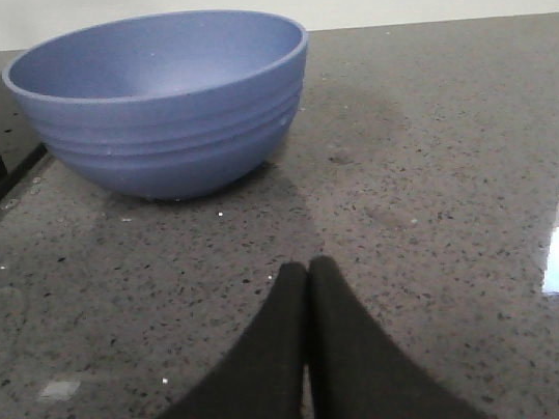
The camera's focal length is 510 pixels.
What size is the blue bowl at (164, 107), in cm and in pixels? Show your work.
Actual size ~ 12.1 cm
Edges: (29, 120), (299, 94)
Apparent size = sqrt((299 - 29)**2 + (120 - 94)**2) = 271 px
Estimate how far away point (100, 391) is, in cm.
17.0
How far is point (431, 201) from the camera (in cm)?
25.4
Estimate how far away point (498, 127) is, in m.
0.32
